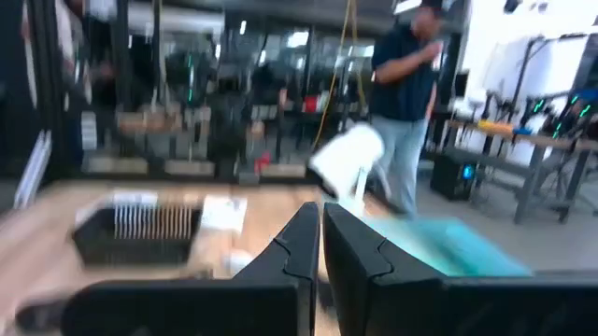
Operator: The spot at (586, 72) and the spot at (565, 236): which is further from the camera? Tell me briefly.
Robot: The spot at (586, 72) is the farther one.
Operator: Estimate the distance from the camera to the spot at (489, 267). Tell me briefly.
Robot: Its depth is about 42.7 cm.
Operator: Between the spot at (75, 116) and the spot at (371, 223), which is further from where the shot was taken? Tell me briefly.
Robot: That's the spot at (75, 116).
Operator: What is the depth value of the spot at (547, 72)? Tell me briefly.
Robot: It's roughly 363.5 cm from the lens.
Operator: What distance separates the spot at (319, 227) from the camera? Tell me briefly.
Robot: Close to 8.4 cm.
